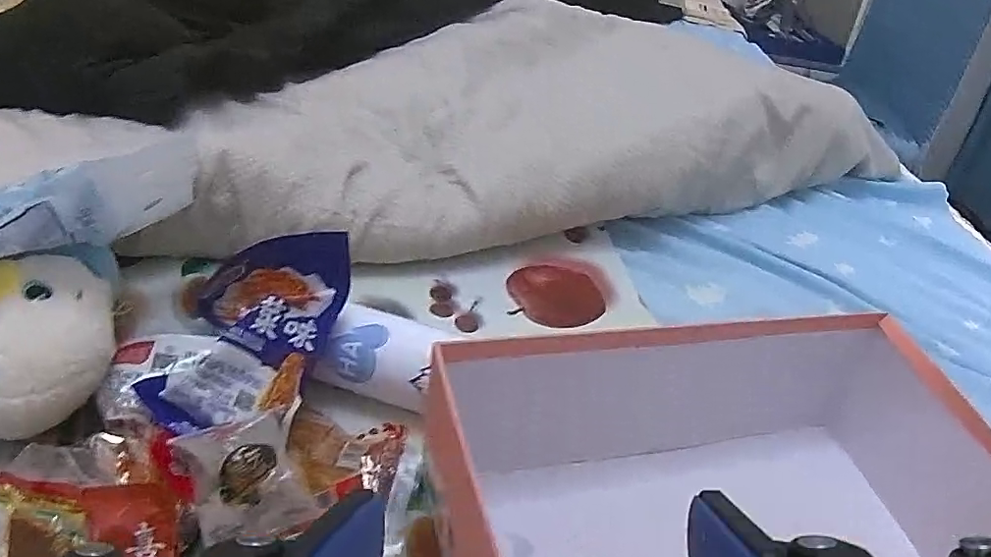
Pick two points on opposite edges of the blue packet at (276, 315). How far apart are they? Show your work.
Real span ≈ 8.0 cm
Opposite edges: (267, 240), (283, 363)
Apparent span = √((283 - 267)² + (363 - 240)²) = 124 px
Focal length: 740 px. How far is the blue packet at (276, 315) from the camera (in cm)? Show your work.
Depth = focal length · real span / apparent span = 740 · 8.0 / 124 = 47.7 cm
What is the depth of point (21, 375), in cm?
36.4
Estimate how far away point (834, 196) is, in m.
0.882
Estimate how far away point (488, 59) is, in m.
0.765
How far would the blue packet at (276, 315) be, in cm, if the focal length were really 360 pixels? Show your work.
Depth = focal length · real span / apparent span = 360 · 8.0 / 124 = 23.2 cm
